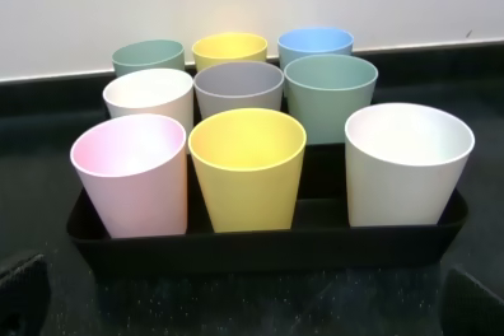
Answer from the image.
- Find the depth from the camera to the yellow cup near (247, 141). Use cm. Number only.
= 29.7
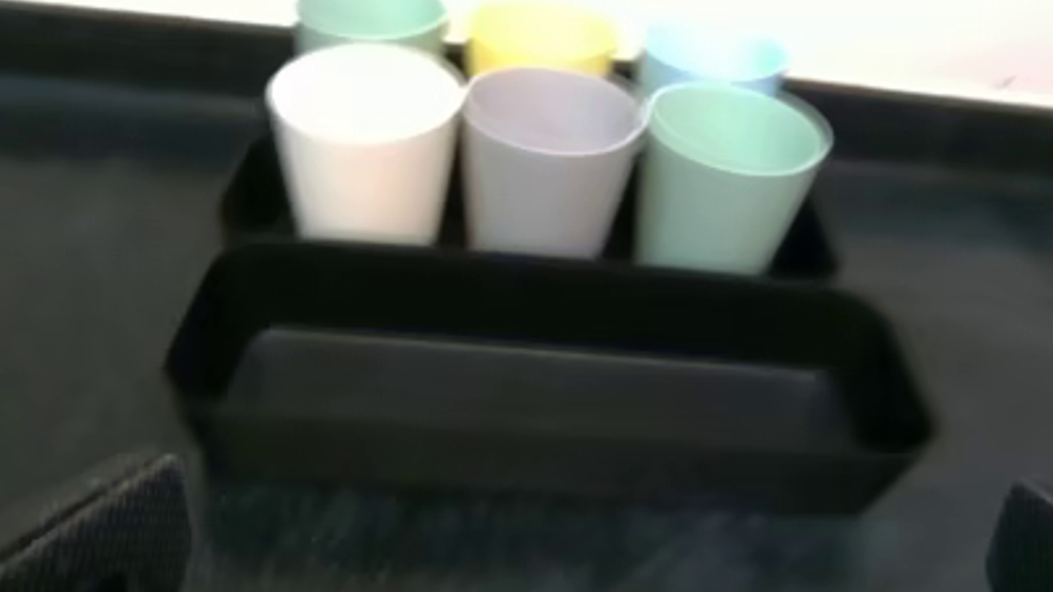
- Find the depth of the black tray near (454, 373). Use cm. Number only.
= 34.4
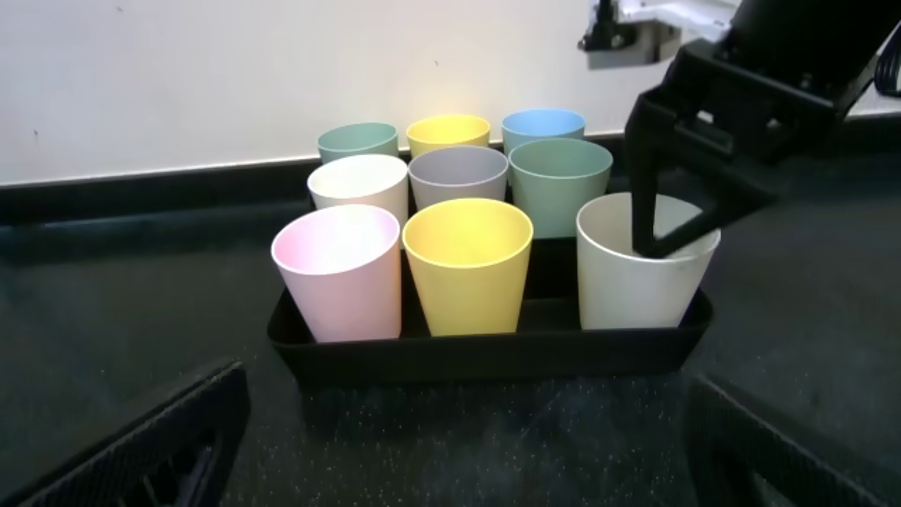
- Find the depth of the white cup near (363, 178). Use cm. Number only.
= 36.2
